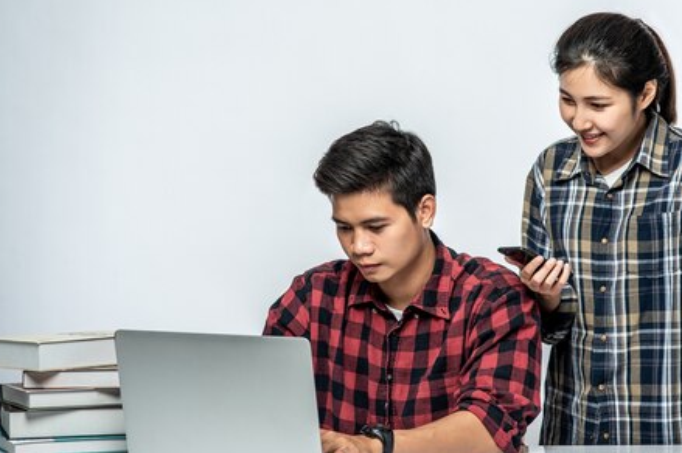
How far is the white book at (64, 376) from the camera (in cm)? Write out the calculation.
Opposite edges: (21, 380), (119, 377)
Actual span ≈ 14.8 cm
Span in the image = √((119 - 21)² + (380 - 377)²) = 98 px
Focal length ≈ 1250 px
Depth = focal length × actual span / span in the image = 1250 × 14.8 / 98 = 188.8 cm
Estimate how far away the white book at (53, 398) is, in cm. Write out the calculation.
Opposite edges: (0, 395), (121, 400)
Actual span ≈ 18.3 cm
Span in the image = √((121 - 0)² + (400 - 395)²) = 121 px
Depth = focal length × actual span / span in the image = 1250 × 18.3 / 121 = 189.0 cm
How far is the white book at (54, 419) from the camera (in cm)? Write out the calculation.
Opposite edges: (0, 422), (125, 426)
Actual span ≈ 19.1 cm
Span in the image = √((125 - 0)² + (426 - 422)²) = 125 px
Depth = focal length × actual span / span in the image = 1250 × 19.1 / 125 = 191.0 cm
